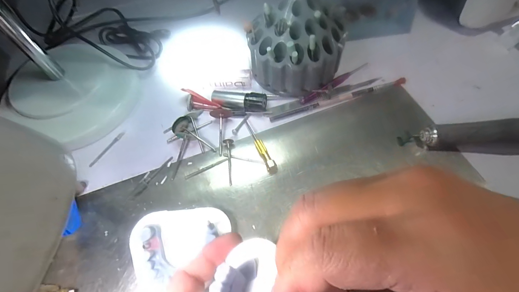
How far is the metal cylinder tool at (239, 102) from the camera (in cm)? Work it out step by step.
Edges: (211, 99), (267, 102)
Real size across the line of sight ≈ 6.0 cm
Apparent size = √((267 − 211)² + (102 − 99)²) = 56 px
Focal length ≈ 260 px
Depth = focal length × real size / apparent size = 260 × 6.0 / 56 = 27.9 cm
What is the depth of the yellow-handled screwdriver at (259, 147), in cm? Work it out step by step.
Edges: (246, 121), (273, 173)
Real size across the line of sight ≈ 5.9 cm
Apparent size = √((273 − 246)² + (173 − 121)²) = 59 px
Depth = focal length × real size / apparent size = 260 × 5.9 / 59 = 26.0 cm
